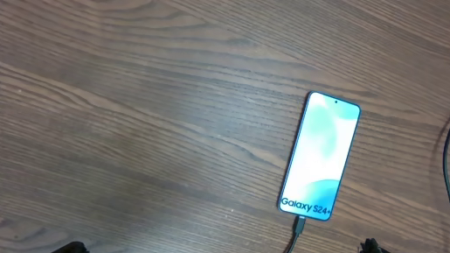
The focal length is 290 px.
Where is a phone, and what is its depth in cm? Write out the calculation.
Location: (330, 115)
Endpoints: (302, 215), (336, 98)
Span in pixels = sqrt((336 - 302)^2 + (215 - 98)^2) = 122 px
Actual span ≈ 15.7 cm
Depth = focal length * actual span / span in pixels = 290 * 15.7 / 122 = 37.3 cm
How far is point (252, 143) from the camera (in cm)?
35.5
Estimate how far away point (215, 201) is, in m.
0.35
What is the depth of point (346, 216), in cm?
38.8
